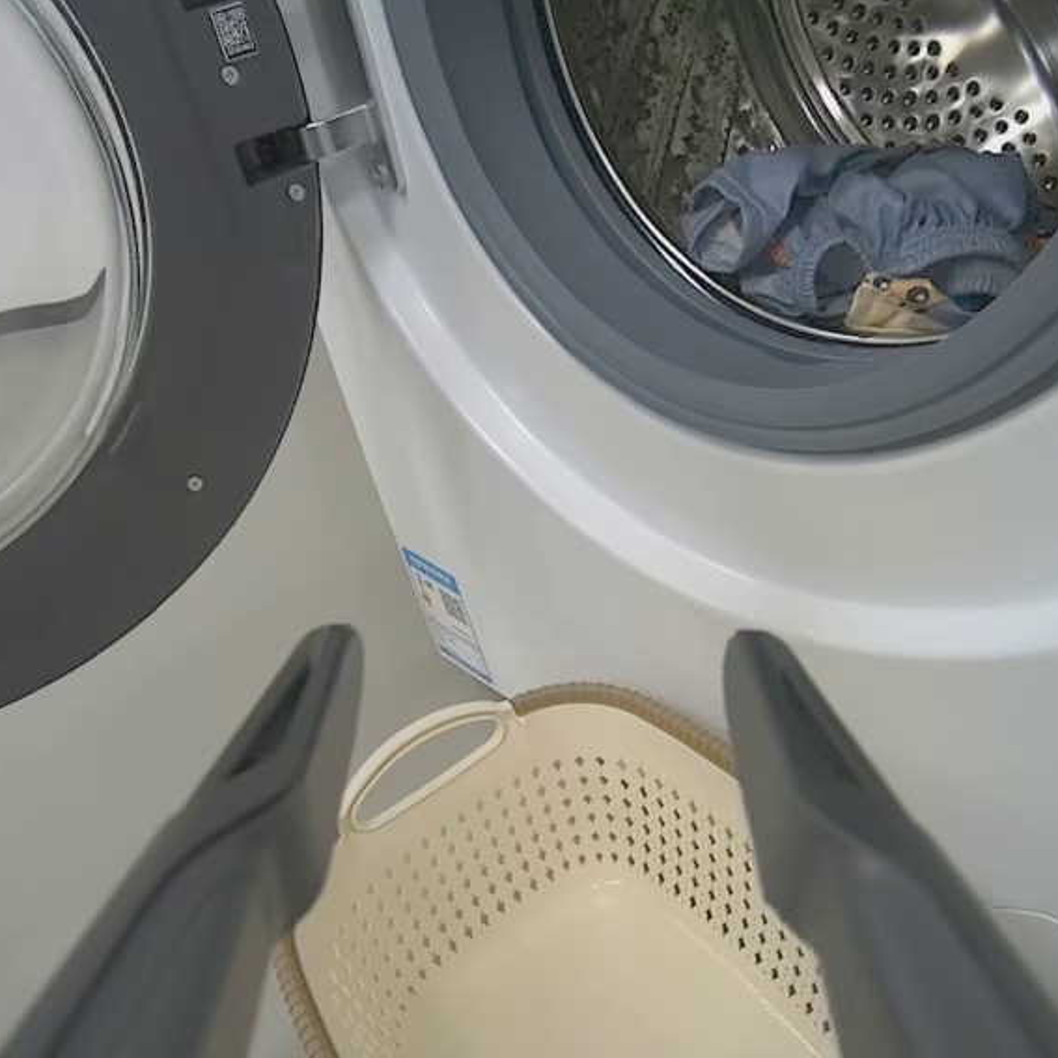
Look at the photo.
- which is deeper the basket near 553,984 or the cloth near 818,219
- Of the basket near 553,984 and the cloth near 818,219, the more remote from the camera is the basket.
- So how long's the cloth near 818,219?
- End to end, the cloth near 818,219 spans about 0.145 meters.
